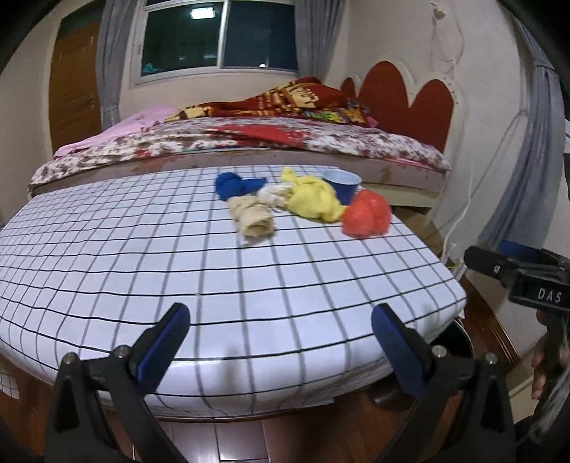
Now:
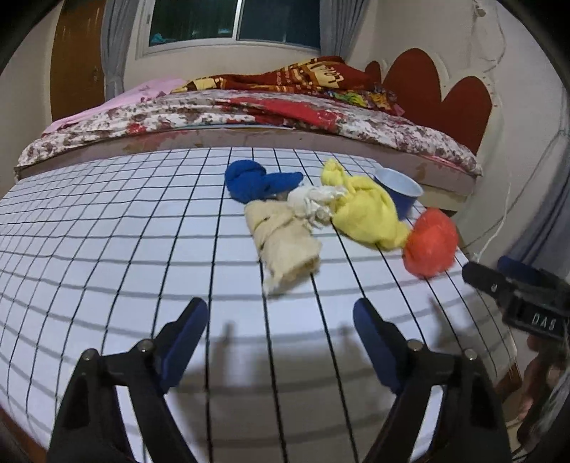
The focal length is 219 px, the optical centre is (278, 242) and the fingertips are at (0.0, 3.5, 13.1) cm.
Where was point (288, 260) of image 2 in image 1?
[249, 221]
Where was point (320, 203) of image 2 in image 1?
[277, 194]
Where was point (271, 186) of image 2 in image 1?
[245, 188]
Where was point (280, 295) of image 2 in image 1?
[248, 247]
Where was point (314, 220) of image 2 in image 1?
[275, 207]
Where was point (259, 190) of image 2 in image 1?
[237, 191]
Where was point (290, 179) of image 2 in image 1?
[258, 182]
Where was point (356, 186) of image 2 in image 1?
[303, 182]
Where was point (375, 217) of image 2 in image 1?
[315, 199]
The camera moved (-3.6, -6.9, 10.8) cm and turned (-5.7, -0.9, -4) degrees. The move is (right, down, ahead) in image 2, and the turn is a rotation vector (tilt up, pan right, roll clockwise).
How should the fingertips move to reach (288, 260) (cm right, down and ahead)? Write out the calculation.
In image 1: (249, 221)
Lens distortion: small
Corrected for the turn = (249, 221) rotated by (5.7, 0.9, 4) degrees = (254, 197)
Shift in y = 197 - 260 = -63 px
Pixels from centre = 197 - 242 = -45 px
Depth = (focal length · move down - pixels from centre · move ahead) / shift = (219 · (-6.9) - (-45) · 10.8) / (-63) = (-1511.1 - (-486)) / (-63) = -1025.1 / (-63) = 16.3 cm
Right of the camera = (x - centre x) · depth / focal length = (288 - 278) · 16.3 / 219 = 0.7 cm
Down from the camera = (y - centre y) · depth / focal length = (260 - 242) · 16.3 / 219 = 1.3 cm
From the fingertips = (right, down, depth) - fingertips = (0.7, 1.3, 16.3) - (0.0, 3.5, 13.1) = (0.7, -2.2, 3.2) cm
Between the fingers? no
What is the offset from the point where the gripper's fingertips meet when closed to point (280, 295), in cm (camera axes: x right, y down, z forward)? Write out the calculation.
In image 1: (248, 247)
Lens distortion: small
Corrected for the turn = (248, 247) rotated by (5.7, 0.9, 4) degrees = (252, 223)
Shift in y = 223 - 295 = -72 px
Pixels from centre = 223 - 242 = -19 px
Depth = (focal length · move down - pixels from centre · move ahead) / shift = (219 · (-6.9) - (-19) · 10.8) / (-72) = (-1511.1 - (-205.2)) / (-72) = -1305.9 / (-72) = 18.1 cm
Right of the camera = (x - centre x) · depth / focal length = (280 - 278) · 18.1 / 219 = 0.2 cm
Down from the camera = (y - centre y) · depth / focal length = (295 - 242) · 18.1 / 219 = 4.4 cm
From the fingertips = (right, down, depth) - fingertips = (0.2, 4.4, 18.1) - (0.0, 3.5, 13.1) = (0.2, 0.9, 5.0) cm
Between the fingers? no
